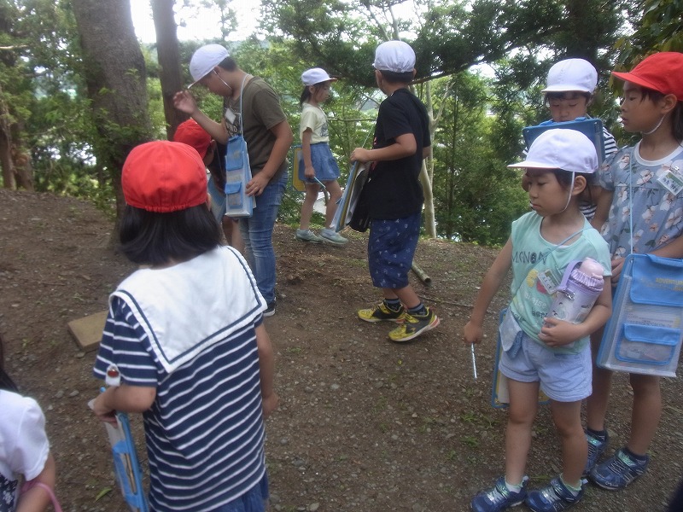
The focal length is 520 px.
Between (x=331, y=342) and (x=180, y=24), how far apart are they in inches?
345

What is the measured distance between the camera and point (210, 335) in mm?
1294

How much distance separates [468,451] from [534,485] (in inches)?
12.8

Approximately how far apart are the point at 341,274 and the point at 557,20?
4.12 m

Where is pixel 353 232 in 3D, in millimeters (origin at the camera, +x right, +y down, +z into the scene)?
(153, -290, 6402)

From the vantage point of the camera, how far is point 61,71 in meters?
3.55

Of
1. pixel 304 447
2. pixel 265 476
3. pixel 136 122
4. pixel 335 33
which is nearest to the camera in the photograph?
pixel 265 476

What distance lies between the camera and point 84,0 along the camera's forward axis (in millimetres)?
3498

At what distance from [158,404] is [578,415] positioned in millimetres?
1541

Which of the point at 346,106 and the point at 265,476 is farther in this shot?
the point at 346,106

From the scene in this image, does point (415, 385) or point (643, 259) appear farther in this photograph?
point (415, 385)

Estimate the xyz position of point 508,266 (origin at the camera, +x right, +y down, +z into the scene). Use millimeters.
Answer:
(682, 44, 2117)

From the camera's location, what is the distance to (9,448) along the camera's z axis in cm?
115

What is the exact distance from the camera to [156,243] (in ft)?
4.23

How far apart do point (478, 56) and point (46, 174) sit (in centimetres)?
1139

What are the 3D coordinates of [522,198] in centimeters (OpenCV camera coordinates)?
(708, -226, 2031)

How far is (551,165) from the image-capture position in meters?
1.80

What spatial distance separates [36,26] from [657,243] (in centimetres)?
703

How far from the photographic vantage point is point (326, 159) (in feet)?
16.8

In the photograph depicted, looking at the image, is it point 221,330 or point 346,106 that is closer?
point 221,330

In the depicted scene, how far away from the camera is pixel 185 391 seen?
127 cm

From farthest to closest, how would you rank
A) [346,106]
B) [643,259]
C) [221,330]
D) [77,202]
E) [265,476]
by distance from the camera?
[346,106], [77,202], [643,259], [265,476], [221,330]

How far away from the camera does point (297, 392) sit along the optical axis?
2889mm
